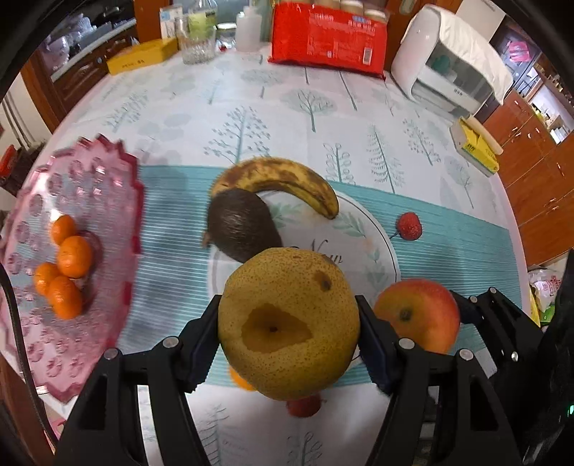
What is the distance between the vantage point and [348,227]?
239mm

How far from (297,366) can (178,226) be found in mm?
190

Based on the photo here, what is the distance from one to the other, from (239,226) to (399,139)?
1.086 ft

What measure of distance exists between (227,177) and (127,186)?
10.0cm

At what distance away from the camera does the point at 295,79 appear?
34.5 centimetres

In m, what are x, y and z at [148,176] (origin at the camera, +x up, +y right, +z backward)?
(0.082, -0.168, -0.224)

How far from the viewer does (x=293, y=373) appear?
73 mm

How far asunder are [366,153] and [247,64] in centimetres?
32.7

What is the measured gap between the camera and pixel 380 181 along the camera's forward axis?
0.900 ft

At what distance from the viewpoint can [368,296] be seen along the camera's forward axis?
21.4cm

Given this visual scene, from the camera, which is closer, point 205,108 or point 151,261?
point 151,261

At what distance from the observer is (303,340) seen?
7.7cm

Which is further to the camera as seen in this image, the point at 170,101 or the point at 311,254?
the point at 170,101

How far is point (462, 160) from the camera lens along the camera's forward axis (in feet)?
1.17

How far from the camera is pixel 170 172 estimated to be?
0.23 m

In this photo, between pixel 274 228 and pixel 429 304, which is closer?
pixel 429 304

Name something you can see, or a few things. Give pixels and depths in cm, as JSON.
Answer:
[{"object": "pear", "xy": [289, 323], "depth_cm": 8.0}, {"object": "pink bowl", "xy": [118, 169], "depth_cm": 15.9}]

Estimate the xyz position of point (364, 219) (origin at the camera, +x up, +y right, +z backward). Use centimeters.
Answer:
(2.8, 9.2, -24.7)
